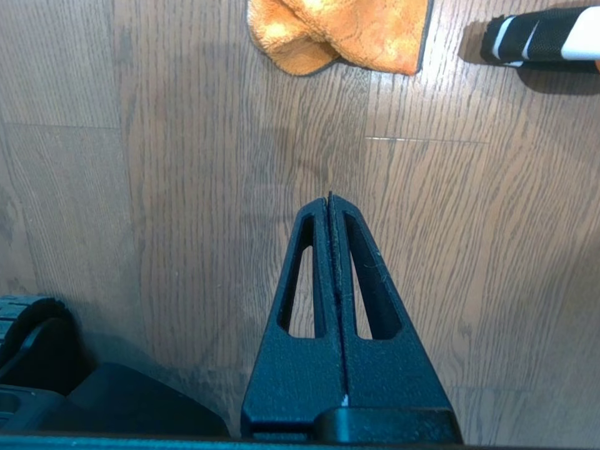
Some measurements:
Can you tell how far the cloth is from the camera? [cm]
Answer:
I'd say 33.1 cm.
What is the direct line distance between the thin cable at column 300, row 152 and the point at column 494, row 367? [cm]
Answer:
The camera can't see the thin cable from here.
Quick one: how much further out is the point at column 520, row 411 than the point at column 12, row 399? [cm]
Answer:
18.6 cm.
